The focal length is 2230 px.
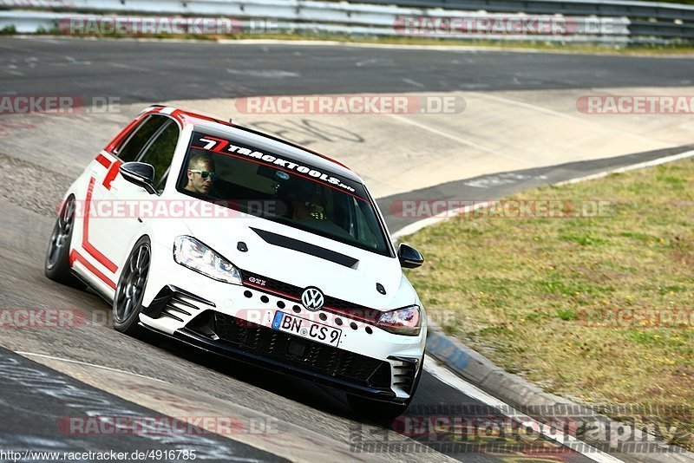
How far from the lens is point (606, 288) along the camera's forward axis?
75.7 ft

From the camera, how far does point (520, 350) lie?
18625mm

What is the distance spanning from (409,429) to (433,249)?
1136 centimetres

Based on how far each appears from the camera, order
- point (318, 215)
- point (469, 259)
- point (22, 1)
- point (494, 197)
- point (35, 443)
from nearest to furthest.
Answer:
point (35, 443)
point (318, 215)
point (469, 259)
point (494, 197)
point (22, 1)

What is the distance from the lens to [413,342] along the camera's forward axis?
14.3m

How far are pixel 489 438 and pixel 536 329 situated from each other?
5140mm

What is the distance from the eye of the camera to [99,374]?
1197 centimetres

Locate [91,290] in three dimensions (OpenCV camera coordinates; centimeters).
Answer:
(-215, 50, 1878)

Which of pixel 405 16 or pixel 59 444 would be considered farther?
pixel 405 16

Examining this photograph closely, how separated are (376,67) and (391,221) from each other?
2335 cm

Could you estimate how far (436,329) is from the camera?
19.7 meters

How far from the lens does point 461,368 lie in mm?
18281

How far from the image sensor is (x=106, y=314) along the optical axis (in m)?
16.5

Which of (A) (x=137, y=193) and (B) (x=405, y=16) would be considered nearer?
(A) (x=137, y=193)

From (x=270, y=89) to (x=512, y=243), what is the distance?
15847 mm

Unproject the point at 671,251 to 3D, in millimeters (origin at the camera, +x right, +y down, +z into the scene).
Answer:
(3883, 244, 26781)

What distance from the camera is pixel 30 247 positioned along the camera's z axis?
2069cm

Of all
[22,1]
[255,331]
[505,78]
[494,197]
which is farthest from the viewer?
[505,78]

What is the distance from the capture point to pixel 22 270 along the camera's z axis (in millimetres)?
18125

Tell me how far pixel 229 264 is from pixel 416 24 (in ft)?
173

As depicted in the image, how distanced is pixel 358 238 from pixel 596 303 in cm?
635

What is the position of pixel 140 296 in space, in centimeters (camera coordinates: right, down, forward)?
(-131, 41, 1419)
